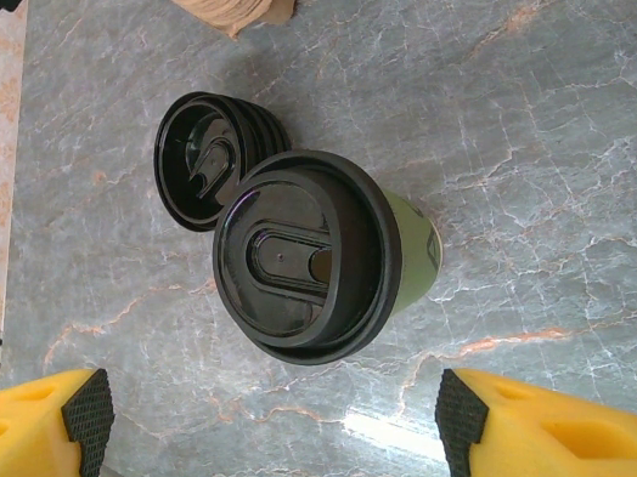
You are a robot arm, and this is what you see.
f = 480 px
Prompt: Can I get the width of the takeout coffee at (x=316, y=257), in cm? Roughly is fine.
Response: I'd put it at 8 centimetres.

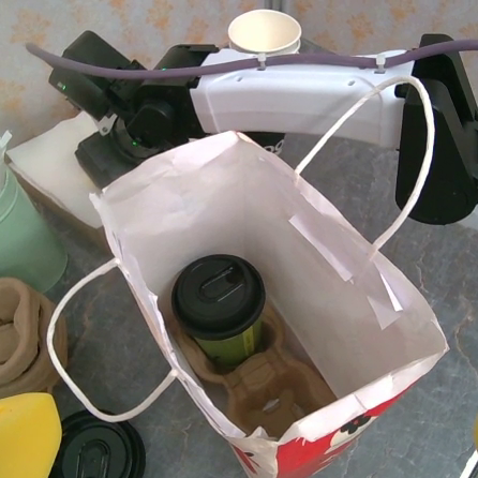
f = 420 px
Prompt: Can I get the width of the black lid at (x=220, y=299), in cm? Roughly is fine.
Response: I'd put it at 9 centimetres.

